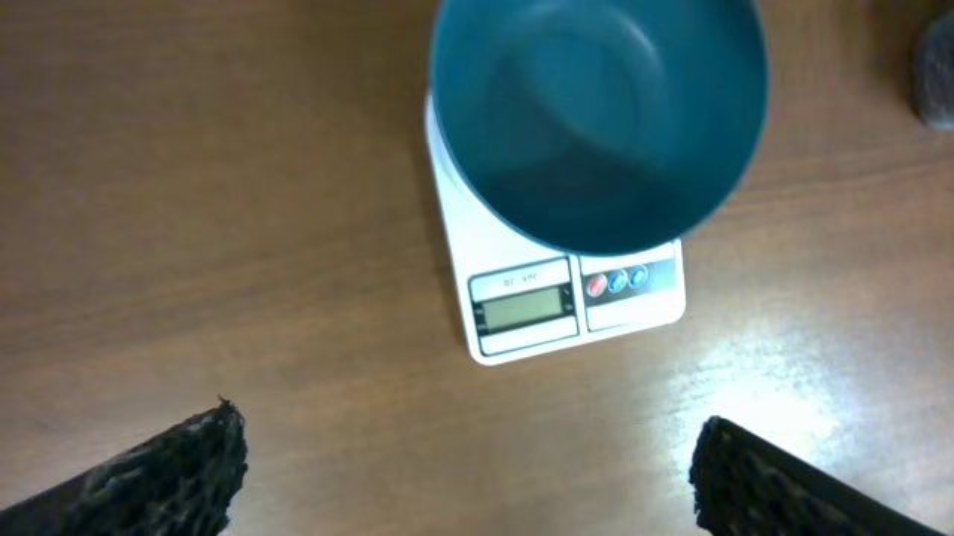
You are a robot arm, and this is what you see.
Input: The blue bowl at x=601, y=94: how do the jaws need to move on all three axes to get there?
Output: Looks like 7.5cm right, 3.9cm up and 23.7cm forward.
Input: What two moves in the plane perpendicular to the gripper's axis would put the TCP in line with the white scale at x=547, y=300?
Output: Shift 4.6cm right and 8.6cm down.
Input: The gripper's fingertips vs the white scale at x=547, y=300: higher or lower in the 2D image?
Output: In the 2D image, the gripper's fingertips appear lower than the white scale at x=547, y=300.
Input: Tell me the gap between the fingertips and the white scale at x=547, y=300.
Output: approx 22.7cm
